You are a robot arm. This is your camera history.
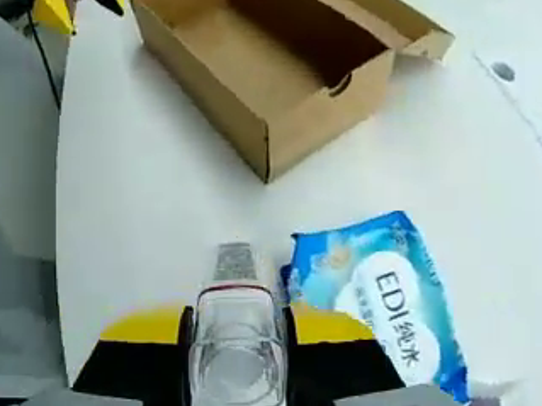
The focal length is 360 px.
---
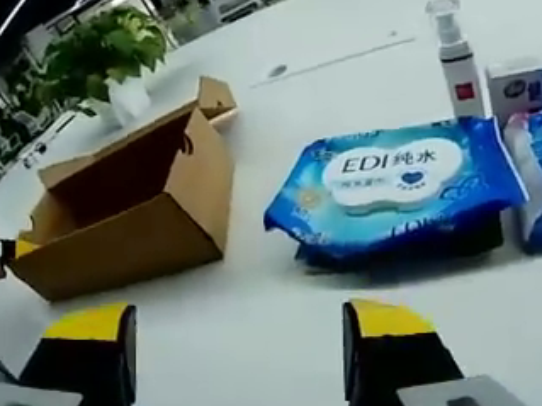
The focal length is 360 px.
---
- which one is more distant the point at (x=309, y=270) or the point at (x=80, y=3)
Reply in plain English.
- That would be the point at (x=80, y=3).
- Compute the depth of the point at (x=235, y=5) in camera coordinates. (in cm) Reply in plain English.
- Roughly 299.8 cm from the viewpoint.
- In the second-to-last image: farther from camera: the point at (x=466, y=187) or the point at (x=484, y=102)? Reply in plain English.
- The point at (x=484, y=102) is deeper.
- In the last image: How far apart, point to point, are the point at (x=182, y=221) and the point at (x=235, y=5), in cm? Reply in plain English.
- Straight line: 328.3 cm.
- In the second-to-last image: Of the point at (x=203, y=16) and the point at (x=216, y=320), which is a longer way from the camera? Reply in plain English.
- Farther: the point at (x=203, y=16)
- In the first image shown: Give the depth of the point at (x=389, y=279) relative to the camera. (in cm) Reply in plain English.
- 25.9 cm from the camera.
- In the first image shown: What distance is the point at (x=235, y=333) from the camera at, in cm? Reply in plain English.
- The point at (x=235, y=333) sits about 10.0 cm away.
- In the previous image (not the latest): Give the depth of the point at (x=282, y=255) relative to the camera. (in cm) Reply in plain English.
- It's roughly 31.1 cm from the lens.
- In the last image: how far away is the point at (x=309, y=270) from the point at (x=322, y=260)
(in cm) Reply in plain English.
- Close to 1.2 cm.
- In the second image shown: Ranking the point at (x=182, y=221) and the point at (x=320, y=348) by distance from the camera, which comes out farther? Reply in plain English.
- I'd go with the point at (x=182, y=221).
